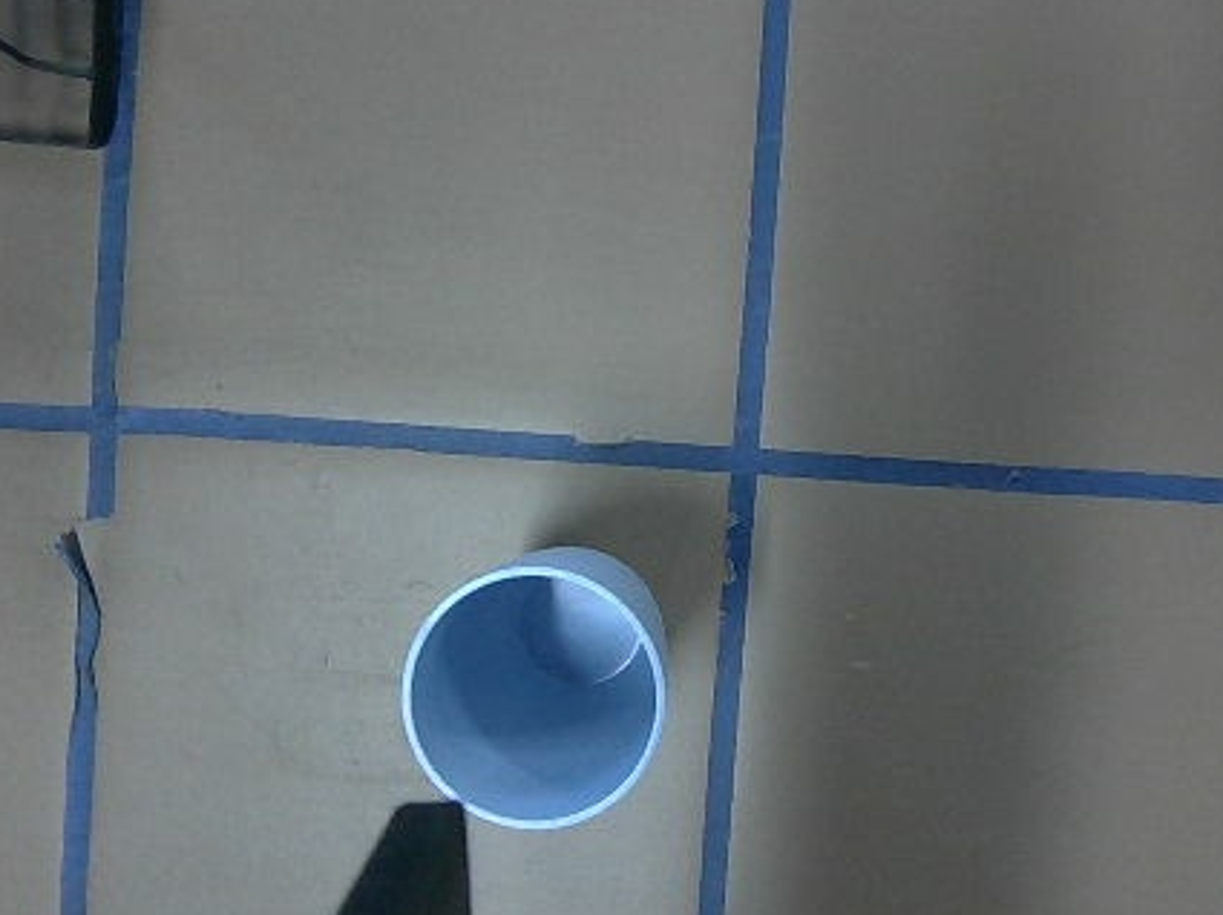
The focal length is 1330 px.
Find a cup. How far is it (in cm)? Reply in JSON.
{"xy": [533, 674], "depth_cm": 49.6}
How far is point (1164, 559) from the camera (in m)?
0.50
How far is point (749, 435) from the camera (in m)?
0.50
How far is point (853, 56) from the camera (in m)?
0.50
